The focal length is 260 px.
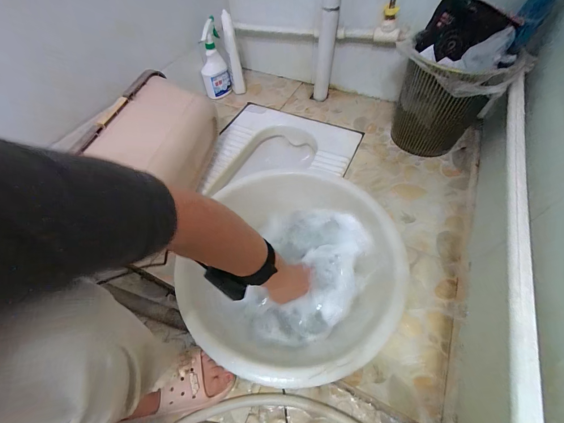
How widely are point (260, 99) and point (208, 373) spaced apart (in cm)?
83.7

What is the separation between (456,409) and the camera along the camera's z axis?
398mm

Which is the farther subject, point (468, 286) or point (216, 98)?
point (216, 98)

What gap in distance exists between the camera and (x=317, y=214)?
0.54 m

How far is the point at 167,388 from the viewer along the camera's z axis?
463mm

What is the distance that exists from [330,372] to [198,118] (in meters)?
0.57

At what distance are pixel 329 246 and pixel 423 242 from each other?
0.745 ft

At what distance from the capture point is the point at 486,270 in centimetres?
51.5

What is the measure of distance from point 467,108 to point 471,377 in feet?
1.88

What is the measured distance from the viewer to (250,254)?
0.32 meters

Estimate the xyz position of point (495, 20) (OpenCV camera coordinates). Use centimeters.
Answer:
(46.7, -41.9, 55.4)

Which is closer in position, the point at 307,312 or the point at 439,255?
the point at 307,312

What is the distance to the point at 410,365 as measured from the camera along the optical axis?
43.8 centimetres

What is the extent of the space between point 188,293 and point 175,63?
26.71 inches

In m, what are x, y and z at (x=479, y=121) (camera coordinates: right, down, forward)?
(0.596, -0.272, 0.765)

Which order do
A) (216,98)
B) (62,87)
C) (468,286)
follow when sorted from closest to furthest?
(468,286), (62,87), (216,98)

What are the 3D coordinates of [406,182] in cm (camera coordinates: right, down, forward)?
(33.0, -7.7, 67.8)

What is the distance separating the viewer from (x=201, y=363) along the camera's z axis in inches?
20.48

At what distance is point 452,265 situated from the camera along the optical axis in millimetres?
537

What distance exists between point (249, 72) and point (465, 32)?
723mm

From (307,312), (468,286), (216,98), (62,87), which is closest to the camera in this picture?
(307,312)

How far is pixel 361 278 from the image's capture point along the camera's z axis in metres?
0.50

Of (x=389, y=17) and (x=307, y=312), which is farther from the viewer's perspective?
(x=389, y=17)
